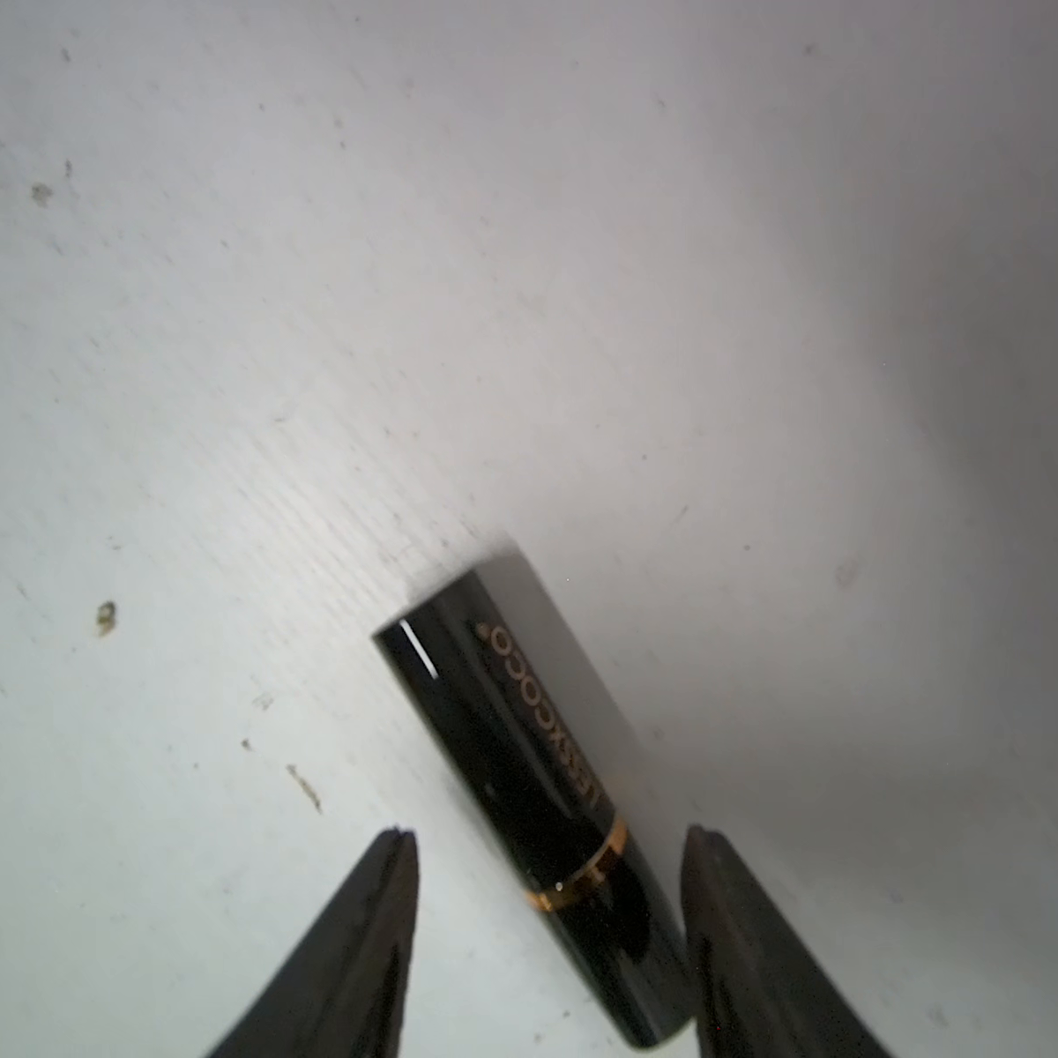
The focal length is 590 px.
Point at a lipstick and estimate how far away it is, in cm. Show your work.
Position in the image: (454, 651)
Edge pixels: (502, 843), (601, 785)
Size in the image = sqrt((601 - 502)^2 + (843 - 785)^2) = 115 px
Actual size: about 1.8 cm
Depth = focal length * actual size / size in the image = 590 * 1.8 / 115 = 9.2 cm
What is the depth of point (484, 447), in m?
0.104
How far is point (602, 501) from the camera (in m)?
0.104
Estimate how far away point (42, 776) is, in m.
0.121
